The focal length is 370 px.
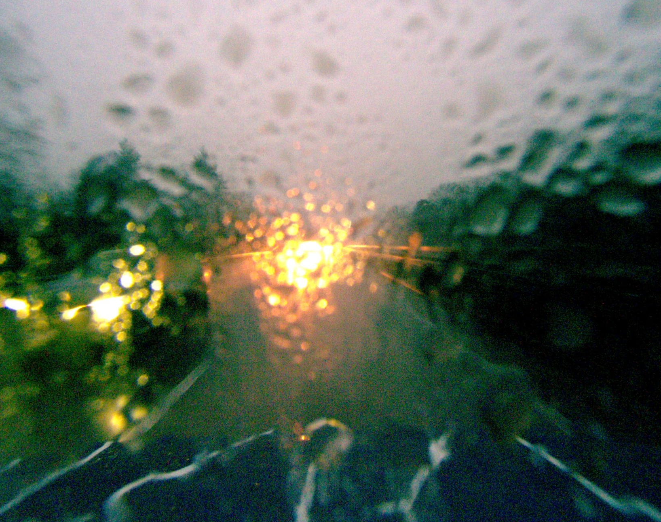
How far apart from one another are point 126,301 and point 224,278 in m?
14.5

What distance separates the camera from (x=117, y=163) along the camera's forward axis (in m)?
57.4

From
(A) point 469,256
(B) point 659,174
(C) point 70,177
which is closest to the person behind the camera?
(A) point 469,256

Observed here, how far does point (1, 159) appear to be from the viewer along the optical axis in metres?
33.8

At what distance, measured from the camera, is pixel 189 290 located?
25.2ft

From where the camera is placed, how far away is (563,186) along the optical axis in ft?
156

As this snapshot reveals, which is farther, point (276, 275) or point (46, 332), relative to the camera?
point (276, 275)

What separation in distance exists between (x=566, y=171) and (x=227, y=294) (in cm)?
5452

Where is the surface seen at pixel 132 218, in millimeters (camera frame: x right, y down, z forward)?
(-15148, -3295, 27674)

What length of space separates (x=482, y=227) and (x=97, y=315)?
236 ft

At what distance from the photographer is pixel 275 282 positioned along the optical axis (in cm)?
1666

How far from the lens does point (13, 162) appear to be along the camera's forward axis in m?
34.6

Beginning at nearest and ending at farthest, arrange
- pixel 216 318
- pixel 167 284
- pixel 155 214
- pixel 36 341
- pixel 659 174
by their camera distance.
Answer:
pixel 36 341 < pixel 167 284 < pixel 216 318 < pixel 155 214 < pixel 659 174

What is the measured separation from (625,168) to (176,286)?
4141 cm

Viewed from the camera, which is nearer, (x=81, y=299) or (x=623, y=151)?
(x=81, y=299)

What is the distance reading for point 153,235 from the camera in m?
28.8

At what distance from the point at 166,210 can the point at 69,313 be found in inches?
2337

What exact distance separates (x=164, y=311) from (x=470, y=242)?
248ft

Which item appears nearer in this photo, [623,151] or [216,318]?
[216,318]

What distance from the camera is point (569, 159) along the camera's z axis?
4568 centimetres

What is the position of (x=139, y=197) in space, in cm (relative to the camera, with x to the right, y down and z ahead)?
(-1501, -496, 2839)

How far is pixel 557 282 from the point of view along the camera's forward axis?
7.03m

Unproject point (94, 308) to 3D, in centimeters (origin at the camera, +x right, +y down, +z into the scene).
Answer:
(-332, 66, 513)
